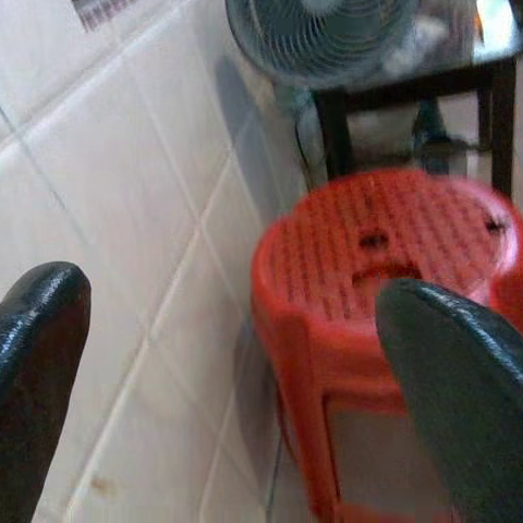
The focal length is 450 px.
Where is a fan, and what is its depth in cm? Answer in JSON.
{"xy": [313, 44], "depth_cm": 58.3}
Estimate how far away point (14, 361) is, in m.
0.07
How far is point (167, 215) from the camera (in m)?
0.51
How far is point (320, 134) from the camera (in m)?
1.02
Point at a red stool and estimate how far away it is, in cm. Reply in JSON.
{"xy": [372, 228], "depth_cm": 51.0}
